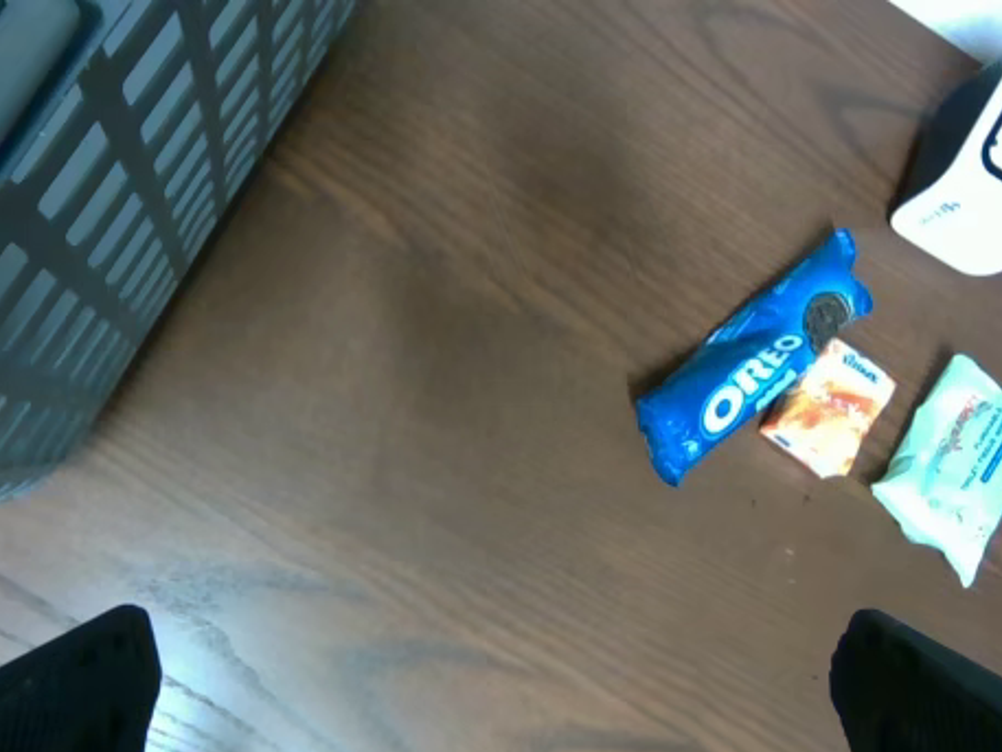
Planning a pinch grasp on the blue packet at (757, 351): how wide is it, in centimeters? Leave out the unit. 5.6
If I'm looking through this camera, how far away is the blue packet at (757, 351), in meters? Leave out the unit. 0.413
